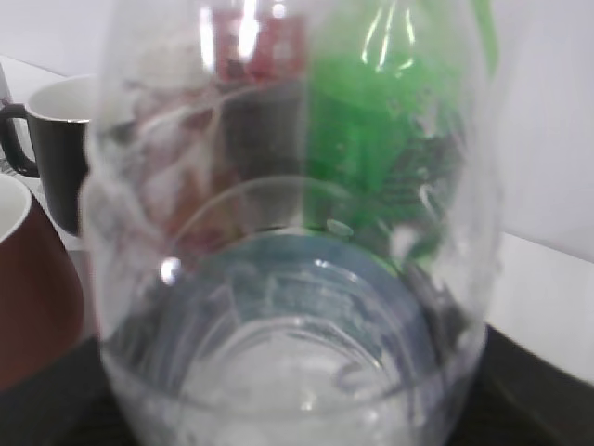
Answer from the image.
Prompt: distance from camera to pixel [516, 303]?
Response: 27.2 cm

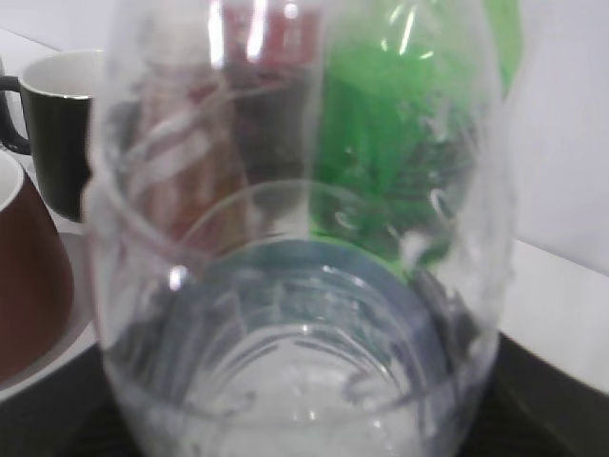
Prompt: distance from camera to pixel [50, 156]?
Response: 27.7 cm

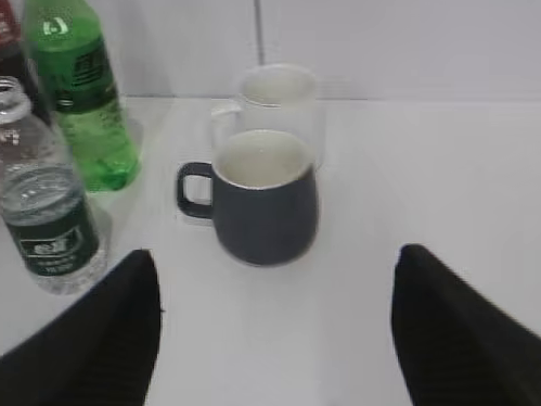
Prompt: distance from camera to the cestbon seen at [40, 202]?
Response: 36.4 cm

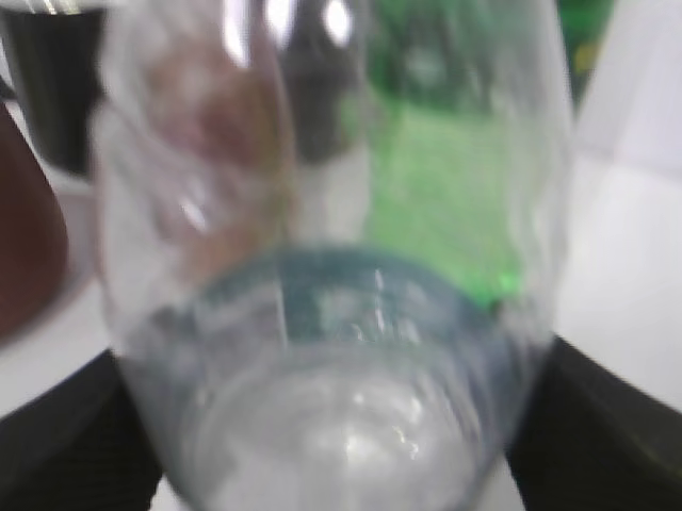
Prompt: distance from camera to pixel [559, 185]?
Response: 26.8 cm

